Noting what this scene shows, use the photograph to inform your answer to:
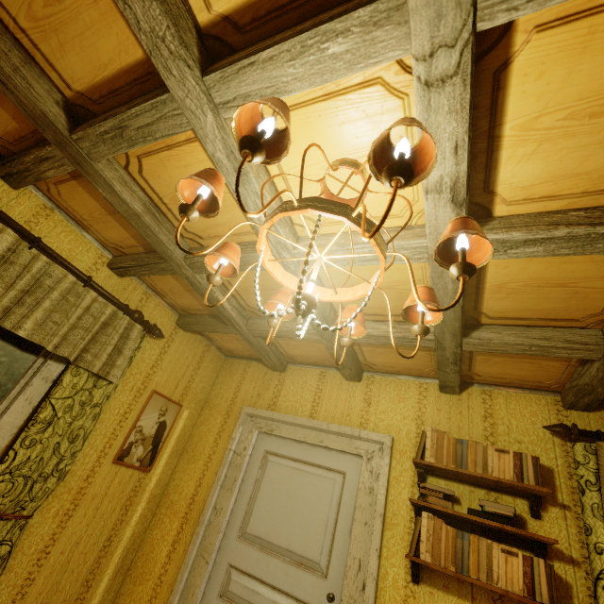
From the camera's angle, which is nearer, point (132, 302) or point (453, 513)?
point (453, 513)

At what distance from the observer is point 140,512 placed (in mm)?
2738

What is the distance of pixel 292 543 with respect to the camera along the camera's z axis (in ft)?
7.79

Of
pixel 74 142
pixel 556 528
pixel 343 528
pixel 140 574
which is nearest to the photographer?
pixel 74 142

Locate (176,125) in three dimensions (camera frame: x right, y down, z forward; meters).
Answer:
(-0.52, -0.73, 1.24)

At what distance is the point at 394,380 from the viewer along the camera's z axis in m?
2.81

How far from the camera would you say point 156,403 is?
287 cm

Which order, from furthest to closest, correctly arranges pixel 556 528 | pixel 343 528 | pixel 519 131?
pixel 343 528, pixel 556 528, pixel 519 131

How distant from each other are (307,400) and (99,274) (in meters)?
2.14

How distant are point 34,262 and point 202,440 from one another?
2206 millimetres

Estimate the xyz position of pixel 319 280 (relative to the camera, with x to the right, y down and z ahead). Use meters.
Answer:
(0.12, -0.14, 2.00)

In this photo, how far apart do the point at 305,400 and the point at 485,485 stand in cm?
157

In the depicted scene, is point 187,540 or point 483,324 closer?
point 483,324

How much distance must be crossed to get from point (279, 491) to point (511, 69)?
9.95 feet

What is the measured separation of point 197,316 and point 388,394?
6.46ft

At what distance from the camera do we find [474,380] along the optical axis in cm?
253

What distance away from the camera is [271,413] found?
300 centimetres

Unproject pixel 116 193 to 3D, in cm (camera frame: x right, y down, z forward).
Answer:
(-103, -60, 168)

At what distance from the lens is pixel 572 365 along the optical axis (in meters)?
1.99

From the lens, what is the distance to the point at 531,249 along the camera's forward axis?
1.25 metres

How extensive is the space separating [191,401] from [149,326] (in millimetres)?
1065

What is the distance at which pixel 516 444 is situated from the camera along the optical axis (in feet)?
7.22

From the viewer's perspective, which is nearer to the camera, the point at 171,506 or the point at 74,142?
the point at 74,142
